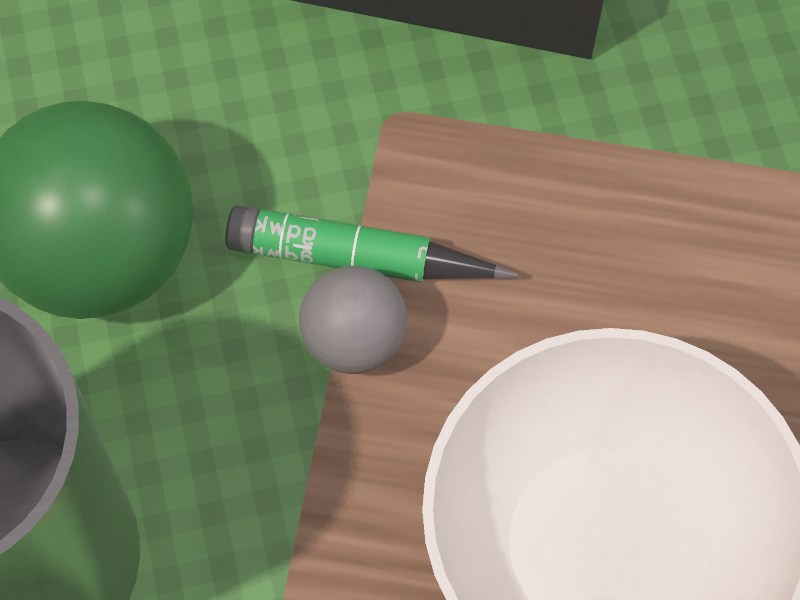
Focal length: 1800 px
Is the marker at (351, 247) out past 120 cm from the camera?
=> no
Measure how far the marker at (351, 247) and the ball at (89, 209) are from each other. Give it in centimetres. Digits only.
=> 8.9
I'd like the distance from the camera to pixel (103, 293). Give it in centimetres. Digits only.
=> 53.3
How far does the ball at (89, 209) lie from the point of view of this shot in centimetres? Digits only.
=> 52.0
